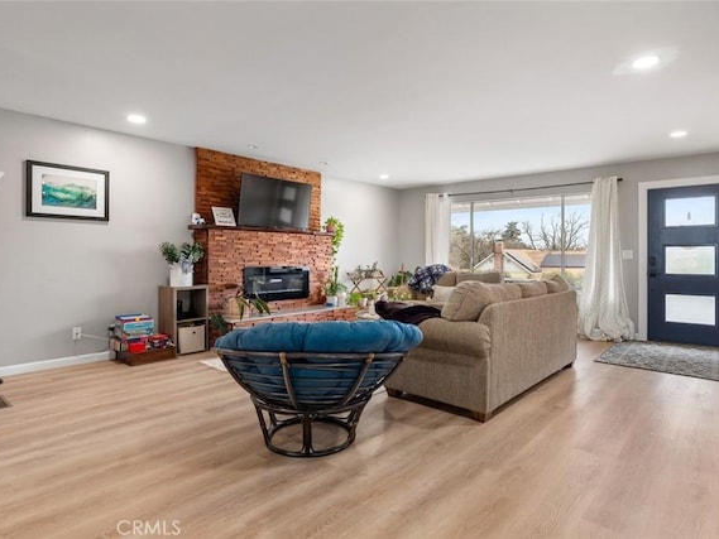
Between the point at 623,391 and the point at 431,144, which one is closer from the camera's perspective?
the point at 623,391

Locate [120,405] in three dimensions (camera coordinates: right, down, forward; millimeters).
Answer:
(-1696, 972, 3233)

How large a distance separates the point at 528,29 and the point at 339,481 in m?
2.58

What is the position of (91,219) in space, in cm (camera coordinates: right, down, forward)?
(-268, -51, 457)

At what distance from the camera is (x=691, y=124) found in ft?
13.4

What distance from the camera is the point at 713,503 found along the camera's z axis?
1.87m

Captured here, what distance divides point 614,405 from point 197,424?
9.46 ft

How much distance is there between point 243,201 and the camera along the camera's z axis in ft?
18.4

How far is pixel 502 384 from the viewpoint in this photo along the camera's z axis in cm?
298

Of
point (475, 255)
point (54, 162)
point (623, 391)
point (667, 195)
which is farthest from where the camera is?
point (475, 255)

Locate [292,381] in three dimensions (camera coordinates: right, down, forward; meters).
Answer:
(-0.33, 0.56, 2.22)

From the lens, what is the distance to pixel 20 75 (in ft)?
10.8

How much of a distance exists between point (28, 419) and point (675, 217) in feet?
22.3

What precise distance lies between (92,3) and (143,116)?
1.94 meters

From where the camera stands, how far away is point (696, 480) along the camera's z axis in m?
2.05

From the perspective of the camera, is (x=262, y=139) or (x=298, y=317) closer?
(x=262, y=139)

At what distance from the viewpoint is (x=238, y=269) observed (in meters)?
5.59

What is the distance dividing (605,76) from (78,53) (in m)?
3.51

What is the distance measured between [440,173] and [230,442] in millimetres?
5211

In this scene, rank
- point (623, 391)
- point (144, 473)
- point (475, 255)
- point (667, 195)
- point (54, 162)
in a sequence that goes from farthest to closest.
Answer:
point (475, 255), point (667, 195), point (54, 162), point (623, 391), point (144, 473)

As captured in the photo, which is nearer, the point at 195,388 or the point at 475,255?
the point at 195,388

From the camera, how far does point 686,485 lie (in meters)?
2.01

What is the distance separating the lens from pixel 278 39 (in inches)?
104
